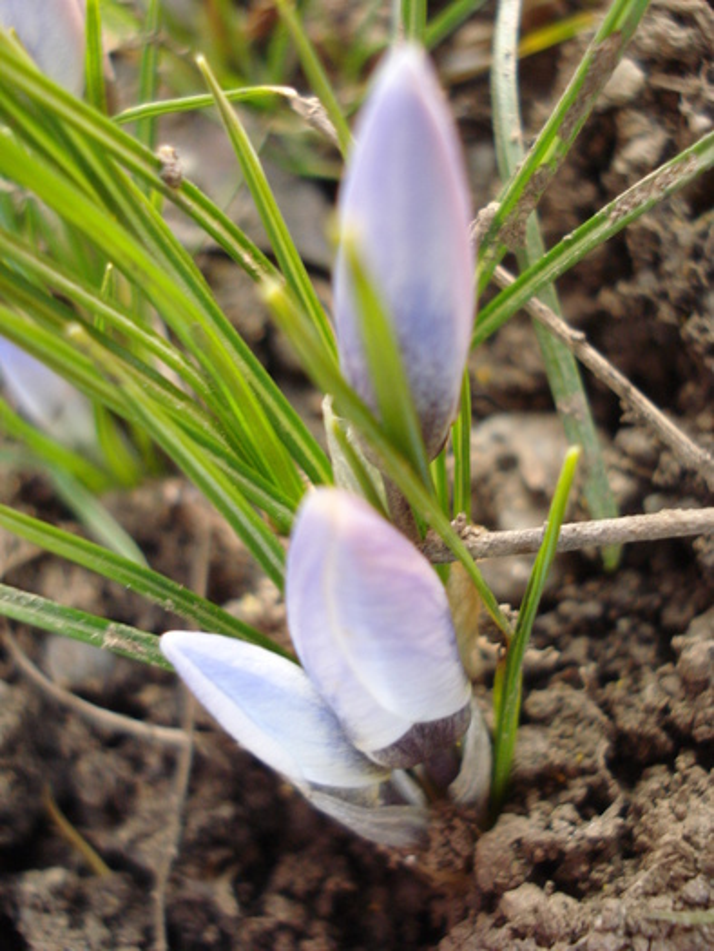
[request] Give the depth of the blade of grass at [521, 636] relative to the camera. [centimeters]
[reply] 10.6 centimeters
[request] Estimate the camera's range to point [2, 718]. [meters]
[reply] 0.141 meters
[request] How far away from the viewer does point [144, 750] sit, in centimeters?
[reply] 14.5 centimeters
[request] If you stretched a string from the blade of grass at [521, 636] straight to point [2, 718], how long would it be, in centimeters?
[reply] 6.2 centimeters
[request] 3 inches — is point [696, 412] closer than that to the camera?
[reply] No
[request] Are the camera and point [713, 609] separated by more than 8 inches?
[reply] No
